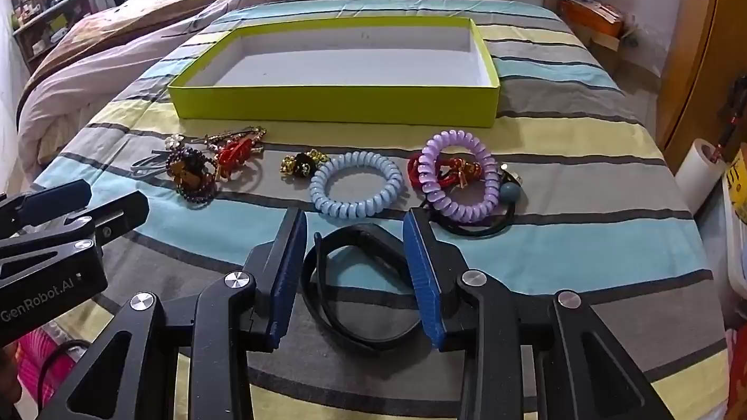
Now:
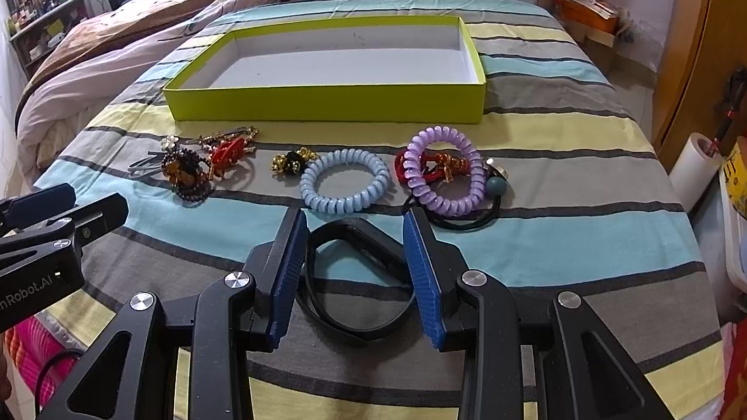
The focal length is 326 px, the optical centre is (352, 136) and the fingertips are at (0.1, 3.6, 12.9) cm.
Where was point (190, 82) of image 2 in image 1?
[195, 79]
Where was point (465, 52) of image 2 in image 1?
[476, 54]
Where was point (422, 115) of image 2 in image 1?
[434, 118]
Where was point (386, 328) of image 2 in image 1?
[399, 339]
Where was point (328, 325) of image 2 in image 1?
[340, 334]
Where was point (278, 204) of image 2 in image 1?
[286, 207]
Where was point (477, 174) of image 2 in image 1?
[491, 180]
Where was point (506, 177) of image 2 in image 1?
[520, 182]
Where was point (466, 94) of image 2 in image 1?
[480, 97]
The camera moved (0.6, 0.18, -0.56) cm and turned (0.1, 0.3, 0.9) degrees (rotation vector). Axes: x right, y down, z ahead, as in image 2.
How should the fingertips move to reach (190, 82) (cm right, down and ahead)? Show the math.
Same point in image 1: (195, 79)
Lens distortion: too large to triangulate
Depth: about 30.9 cm
Right of the camera: about -16.9 cm
Down from the camera: about -5.7 cm
Offset = (right, down, depth) - fingertips = (-16.9, -5.7, 30.9) - (0.1, 3.6, 12.9) = (-17.0, -9.3, 18.0) cm
Is that point where the fingertips would close? no
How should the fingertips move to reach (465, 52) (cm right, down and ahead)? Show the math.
Same point in image 1: (476, 54)
Lens distortion: small
With the camera's turn undone = (476, 54) rotated by (-0.1, -0.3, -0.9) degrees = (473, 53)
Disparity in x = 473 - 465 = 8 px, too small to triangulate
Depth: about 29.8 cm
Right of the camera: about 11.1 cm
Down from the camera: about -8.2 cm
Offset = (right, down, depth) - fingertips = (11.1, -8.2, 29.8) - (0.1, 3.6, 12.9) = (11.0, -11.8, 16.9) cm
Is that point where the fingertips would close? no
